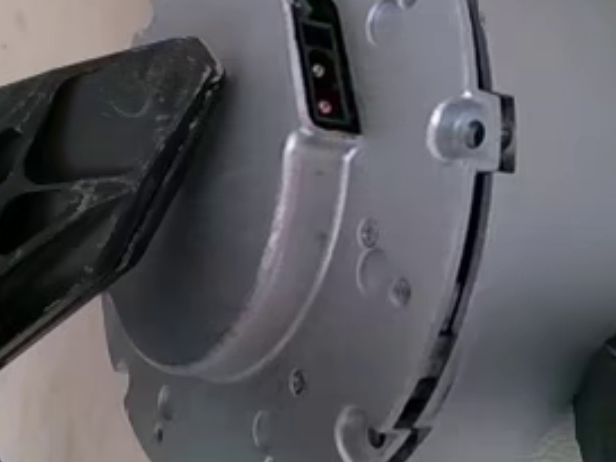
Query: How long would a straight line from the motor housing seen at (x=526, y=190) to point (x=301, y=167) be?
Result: 2.4 cm
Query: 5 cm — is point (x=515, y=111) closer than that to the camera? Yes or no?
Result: No
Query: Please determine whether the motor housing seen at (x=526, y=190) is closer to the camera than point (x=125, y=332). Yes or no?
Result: Yes
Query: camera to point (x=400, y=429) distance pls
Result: 9.3 cm
